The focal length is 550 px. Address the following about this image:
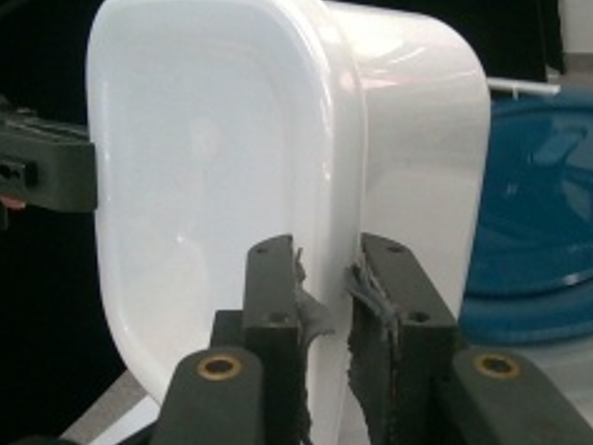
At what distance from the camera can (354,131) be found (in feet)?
0.32

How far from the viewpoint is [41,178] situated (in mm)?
184

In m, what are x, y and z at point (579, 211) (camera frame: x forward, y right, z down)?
(0.213, 0.109, -0.004)

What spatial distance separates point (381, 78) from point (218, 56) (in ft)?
0.12

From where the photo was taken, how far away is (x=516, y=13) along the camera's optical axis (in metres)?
1.52

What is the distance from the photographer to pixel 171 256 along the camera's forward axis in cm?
17.1

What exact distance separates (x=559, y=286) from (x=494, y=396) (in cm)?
14.8

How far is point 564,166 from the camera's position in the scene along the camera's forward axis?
23.3 centimetres

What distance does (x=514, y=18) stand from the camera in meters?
1.53

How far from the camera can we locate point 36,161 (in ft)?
0.60

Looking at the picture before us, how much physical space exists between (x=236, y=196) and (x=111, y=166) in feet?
0.22

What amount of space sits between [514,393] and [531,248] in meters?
0.16

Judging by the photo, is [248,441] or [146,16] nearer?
[248,441]

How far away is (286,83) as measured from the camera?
0.10 meters

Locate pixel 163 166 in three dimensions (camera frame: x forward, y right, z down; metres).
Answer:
(0.163, -0.040, -0.017)

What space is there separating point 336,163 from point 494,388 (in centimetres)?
4.7

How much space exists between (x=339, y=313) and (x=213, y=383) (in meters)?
0.04

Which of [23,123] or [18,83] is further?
[18,83]

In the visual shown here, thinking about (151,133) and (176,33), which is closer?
(176,33)

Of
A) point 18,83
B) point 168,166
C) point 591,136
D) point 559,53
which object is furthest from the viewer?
point 559,53

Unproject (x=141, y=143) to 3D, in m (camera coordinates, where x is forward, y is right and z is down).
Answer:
(0.168, -0.048, -0.024)

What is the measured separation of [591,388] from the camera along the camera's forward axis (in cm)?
41.1

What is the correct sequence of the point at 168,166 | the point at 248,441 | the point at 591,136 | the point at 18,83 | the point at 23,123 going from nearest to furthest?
1. the point at 248,441
2. the point at 168,166
3. the point at 23,123
4. the point at 591,136
5. the point at 18,83
